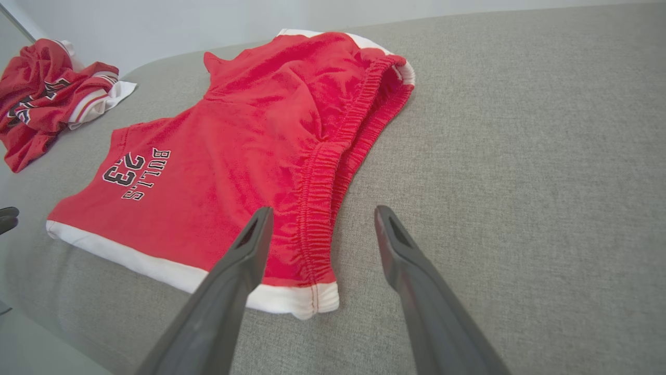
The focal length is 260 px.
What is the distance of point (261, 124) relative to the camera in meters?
0.227

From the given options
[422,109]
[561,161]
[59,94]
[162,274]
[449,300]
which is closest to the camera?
[449,300]

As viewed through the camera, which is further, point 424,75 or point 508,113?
point 424,75

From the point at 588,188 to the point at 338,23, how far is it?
0.548 m

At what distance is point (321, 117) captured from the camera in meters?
0.206

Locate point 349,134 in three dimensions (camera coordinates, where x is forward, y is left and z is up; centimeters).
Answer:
(18.2, -1.3, 3.7)

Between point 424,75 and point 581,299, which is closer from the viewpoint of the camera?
point 581,299

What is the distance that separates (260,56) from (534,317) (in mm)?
357

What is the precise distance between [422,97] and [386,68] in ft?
0.152

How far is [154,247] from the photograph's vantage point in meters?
0.189

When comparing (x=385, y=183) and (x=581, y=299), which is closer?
(x=581, y=299)

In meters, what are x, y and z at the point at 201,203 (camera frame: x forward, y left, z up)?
(0.204, 0.104, -0.014)

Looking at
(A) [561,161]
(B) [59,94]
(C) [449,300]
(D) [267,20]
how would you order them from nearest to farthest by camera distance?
1. (C) [449,300]
2. (A) [561,161]
3. (B) [59,94]
4. (D) [267,20]

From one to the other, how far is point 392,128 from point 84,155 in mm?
375

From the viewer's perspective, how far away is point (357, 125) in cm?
18.4

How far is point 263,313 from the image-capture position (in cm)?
15.3

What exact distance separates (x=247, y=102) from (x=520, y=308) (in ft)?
0.835

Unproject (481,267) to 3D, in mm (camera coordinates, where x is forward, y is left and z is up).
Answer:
(133, -80, -43)

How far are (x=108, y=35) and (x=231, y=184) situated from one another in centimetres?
95.2

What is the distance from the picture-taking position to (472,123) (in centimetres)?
18.3

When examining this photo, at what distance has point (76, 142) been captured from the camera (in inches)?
13.56

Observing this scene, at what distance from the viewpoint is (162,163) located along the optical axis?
0.246 meters

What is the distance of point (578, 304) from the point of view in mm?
114
